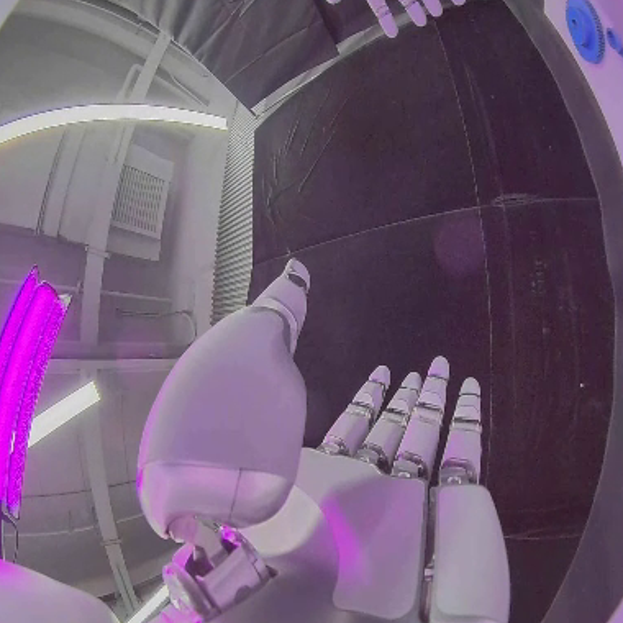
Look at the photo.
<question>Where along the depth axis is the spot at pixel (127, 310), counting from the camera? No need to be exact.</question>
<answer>1.62 metres</answer>
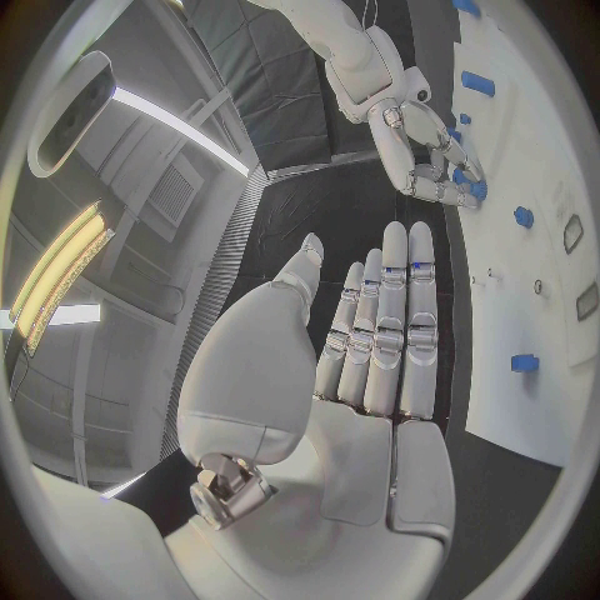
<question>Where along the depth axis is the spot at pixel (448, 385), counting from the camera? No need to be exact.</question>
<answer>0.50 metres</answer>
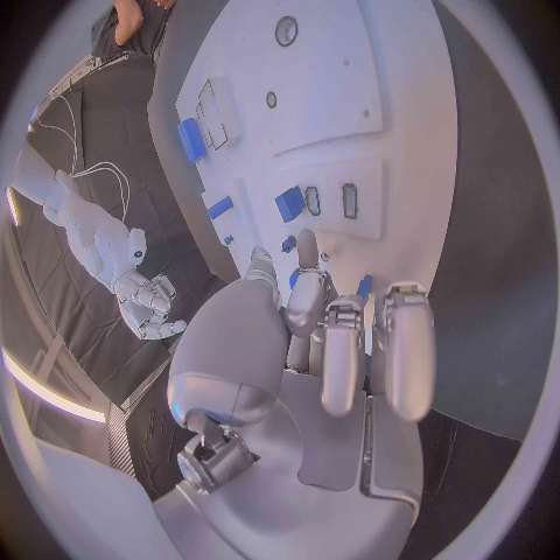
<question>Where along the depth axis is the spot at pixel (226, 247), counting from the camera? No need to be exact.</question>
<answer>0.39 metres</answer>
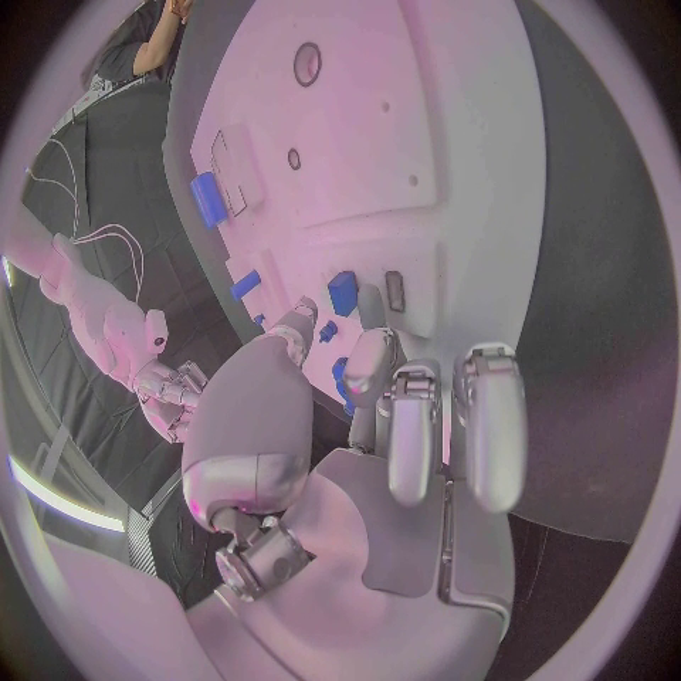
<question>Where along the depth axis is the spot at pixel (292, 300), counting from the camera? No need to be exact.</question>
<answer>0.22 metres</answer>
